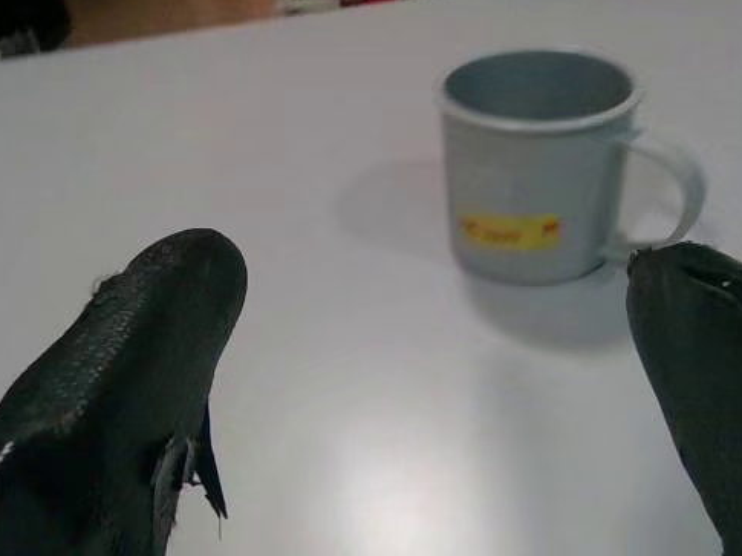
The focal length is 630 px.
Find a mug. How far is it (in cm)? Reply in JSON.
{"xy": [545, 169], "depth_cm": 23.5}
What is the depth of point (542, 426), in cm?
21.9
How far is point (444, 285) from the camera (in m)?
0.285
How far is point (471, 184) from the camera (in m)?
0.251
